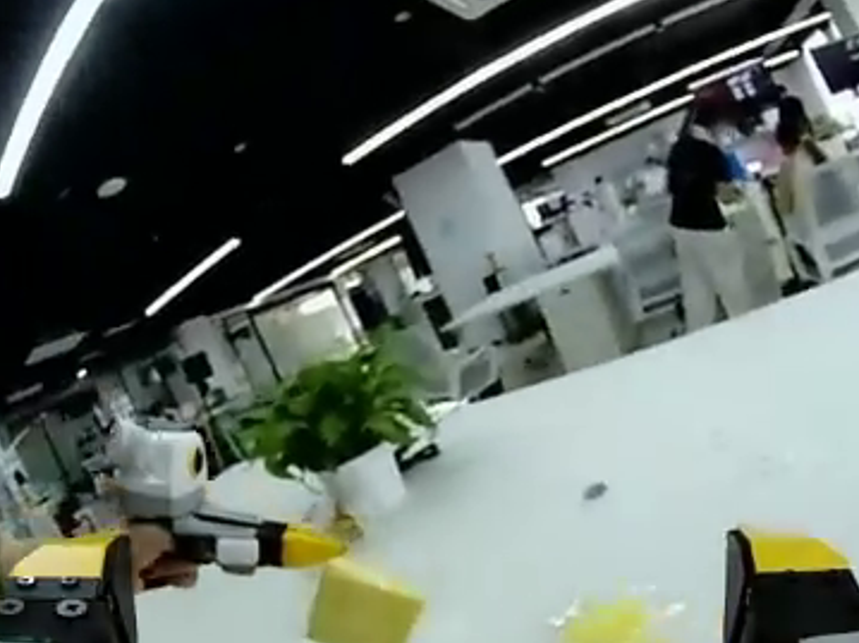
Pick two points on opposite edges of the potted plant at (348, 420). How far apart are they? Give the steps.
True size: about 27.4 cm
Endpoints: (317, 475), (387, 352)
Size in pixels = sqrt((387 - 317)^2 + (475 - 352)^2) = 142 px
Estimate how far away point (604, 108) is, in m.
5.62
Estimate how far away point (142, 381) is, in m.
5.52
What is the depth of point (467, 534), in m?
0.71
